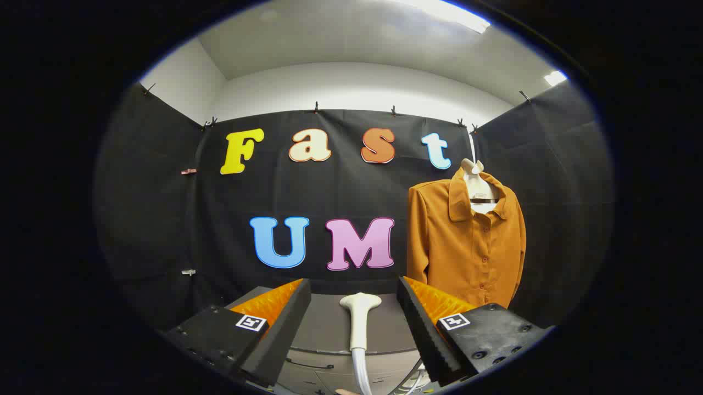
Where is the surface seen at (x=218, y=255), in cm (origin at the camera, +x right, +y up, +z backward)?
(-82.3, -35.3, -80.9)

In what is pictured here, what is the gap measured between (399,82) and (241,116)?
1279 millimetres

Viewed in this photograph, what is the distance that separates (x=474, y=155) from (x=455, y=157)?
0.26m

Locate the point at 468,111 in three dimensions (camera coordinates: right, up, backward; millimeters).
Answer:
(1007, 952, -1147)

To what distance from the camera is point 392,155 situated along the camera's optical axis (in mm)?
1002

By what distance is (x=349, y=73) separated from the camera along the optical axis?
3.568ft

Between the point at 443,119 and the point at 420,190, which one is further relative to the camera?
the point at 443,119

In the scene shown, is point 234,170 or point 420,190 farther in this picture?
point 234,170

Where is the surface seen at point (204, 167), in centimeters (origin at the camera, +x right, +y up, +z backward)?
(-101.2, 28.8, -86.1)

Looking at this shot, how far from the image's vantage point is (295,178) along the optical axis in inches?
36.25

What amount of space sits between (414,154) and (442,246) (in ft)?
2.65

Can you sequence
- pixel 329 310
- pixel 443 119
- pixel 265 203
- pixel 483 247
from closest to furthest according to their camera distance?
pixel 483 247 < pixel 329 310 < pixel 265 203 < pixel 443 119

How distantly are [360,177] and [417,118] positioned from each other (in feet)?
2.24

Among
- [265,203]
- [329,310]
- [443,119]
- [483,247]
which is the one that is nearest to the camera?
[483,247]

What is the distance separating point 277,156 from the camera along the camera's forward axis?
3.042 ft

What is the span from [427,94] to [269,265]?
71.46 inches

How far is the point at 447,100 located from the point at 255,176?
5.317 feet

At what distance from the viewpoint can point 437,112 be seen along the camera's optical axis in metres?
1.12

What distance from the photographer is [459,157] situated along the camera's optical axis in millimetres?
1073

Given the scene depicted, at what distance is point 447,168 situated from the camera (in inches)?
40.86

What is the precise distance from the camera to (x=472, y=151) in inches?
44.53

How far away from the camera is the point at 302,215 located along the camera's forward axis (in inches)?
35.33

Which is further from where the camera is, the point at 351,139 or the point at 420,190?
the point at 351,139
